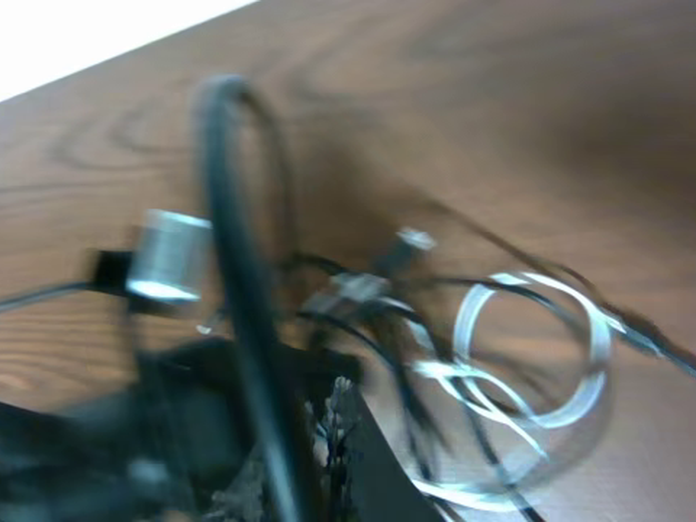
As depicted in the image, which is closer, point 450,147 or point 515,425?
point 515,425

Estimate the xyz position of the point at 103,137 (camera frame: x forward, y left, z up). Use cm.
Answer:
(46.9, 25.4, 12.9)

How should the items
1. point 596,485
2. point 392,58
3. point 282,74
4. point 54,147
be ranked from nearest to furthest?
1. point 596,485
2. point 392,58
3. point 282,74
4. point 54,147

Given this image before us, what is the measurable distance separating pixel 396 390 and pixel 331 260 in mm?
105

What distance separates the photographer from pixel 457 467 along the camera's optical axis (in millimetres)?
300

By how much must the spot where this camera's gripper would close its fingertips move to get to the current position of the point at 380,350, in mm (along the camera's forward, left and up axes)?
(236, -29, -28)

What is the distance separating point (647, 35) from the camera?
0.312 meters

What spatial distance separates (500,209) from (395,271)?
82 millimetres

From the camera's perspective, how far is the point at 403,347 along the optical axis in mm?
326

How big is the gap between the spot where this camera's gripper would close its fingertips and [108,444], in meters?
0.113

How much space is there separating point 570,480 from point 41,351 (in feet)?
1.519

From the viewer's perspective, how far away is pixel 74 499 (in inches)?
6.09

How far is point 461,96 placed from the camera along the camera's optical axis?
346mm

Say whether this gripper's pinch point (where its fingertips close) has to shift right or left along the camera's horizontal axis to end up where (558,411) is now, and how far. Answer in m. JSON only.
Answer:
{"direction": "right", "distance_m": 0.132}

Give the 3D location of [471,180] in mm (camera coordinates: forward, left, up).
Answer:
(332, -85, 56)

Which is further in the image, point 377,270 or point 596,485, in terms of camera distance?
point 377,270

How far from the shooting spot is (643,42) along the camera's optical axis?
312mm

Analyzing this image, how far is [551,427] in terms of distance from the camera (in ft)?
0.943

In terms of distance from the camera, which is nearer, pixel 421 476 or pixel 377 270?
pixel 421 476

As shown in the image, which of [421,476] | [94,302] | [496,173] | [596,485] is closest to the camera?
[596,485]

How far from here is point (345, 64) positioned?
1.262 feet

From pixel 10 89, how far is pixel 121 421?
54.8 cm

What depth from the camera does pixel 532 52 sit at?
334mm

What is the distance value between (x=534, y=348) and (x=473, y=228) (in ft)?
0.282

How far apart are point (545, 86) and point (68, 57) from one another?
0.475 m

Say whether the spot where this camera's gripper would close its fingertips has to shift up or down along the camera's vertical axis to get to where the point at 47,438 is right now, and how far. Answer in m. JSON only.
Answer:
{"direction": "down", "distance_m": 0.030}

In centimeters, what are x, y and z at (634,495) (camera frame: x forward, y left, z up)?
(26.8, -15.6, -12.8)
